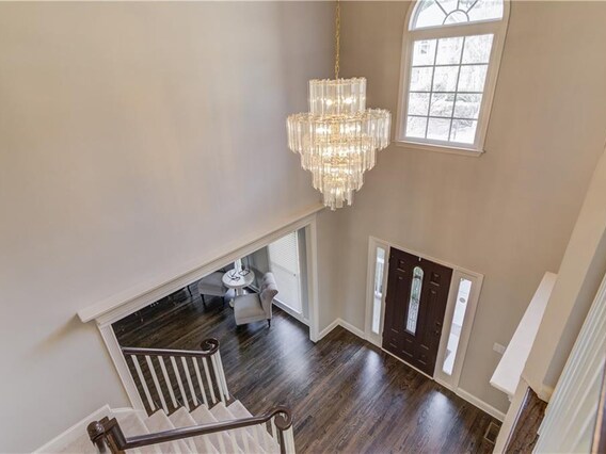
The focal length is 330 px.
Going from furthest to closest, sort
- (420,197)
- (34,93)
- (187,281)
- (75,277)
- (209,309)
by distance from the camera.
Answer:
(209,309) → (420,197) → (187,281) → (75,277) → (34,93)

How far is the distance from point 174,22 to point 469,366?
17.3ft

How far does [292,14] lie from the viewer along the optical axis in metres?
3.61

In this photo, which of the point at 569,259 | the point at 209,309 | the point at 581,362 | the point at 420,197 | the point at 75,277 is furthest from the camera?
the point at 209,309

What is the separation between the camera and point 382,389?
16.2 ft

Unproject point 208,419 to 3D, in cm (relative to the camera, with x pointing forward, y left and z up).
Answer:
(375, 108, -221)

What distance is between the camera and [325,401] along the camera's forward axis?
4802 mm

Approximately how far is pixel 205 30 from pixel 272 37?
32.4 inches

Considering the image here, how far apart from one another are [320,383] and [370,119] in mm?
4197

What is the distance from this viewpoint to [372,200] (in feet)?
15.5

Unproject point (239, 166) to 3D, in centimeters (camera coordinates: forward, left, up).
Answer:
(366, 71, 67)

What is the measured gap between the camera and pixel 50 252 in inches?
101

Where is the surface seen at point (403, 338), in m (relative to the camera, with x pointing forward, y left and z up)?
(5.21, -1.61, -1.78)

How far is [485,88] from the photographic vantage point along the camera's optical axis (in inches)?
129

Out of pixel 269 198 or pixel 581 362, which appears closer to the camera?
pixel 581 362

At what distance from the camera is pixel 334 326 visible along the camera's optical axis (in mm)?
6144

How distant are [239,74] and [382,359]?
15.6ft

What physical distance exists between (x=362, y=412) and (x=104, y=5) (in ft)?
17.4

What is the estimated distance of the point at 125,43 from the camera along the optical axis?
254 cm

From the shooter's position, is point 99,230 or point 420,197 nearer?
point 99,230

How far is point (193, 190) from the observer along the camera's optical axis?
3316mm

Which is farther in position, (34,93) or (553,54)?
(553,54)

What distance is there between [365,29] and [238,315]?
16.3ft
